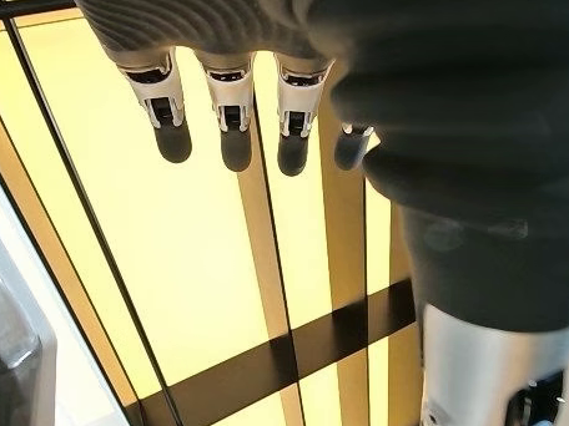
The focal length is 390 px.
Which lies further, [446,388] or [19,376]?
[19,376]

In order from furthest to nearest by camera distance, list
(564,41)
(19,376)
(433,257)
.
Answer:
(19,376)
(433,257)
(564,41)

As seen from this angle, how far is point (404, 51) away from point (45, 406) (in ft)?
1.24

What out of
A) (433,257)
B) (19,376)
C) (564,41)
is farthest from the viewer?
(19,376)

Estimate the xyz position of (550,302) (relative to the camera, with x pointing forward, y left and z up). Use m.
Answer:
(0.068, -0.044, -0.015)

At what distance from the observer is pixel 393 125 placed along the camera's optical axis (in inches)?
2.62

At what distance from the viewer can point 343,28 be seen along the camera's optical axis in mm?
63

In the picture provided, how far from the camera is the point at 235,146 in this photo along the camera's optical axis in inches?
6.78

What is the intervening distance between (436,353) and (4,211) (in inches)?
15.92

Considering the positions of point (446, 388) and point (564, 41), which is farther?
point (446, 388)

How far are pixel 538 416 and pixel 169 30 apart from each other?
0.11 metres

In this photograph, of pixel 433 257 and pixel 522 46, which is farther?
pixel 433 257

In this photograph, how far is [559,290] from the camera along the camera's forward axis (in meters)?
0.07

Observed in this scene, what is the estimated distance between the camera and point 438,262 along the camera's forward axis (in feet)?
0.24

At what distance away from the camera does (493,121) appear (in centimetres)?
5.8

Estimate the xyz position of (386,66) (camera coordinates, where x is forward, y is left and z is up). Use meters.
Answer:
(0.063, -0.015, 0.022)

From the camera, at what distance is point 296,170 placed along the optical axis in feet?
0.61

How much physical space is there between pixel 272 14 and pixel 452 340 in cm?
7.1

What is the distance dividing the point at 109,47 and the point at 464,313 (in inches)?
3.73

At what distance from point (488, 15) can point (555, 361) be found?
0.06 metres

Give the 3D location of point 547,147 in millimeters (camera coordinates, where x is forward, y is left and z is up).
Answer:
(57, -35, 9)

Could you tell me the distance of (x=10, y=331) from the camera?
343 mm

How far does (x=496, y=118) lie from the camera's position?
5.7cm
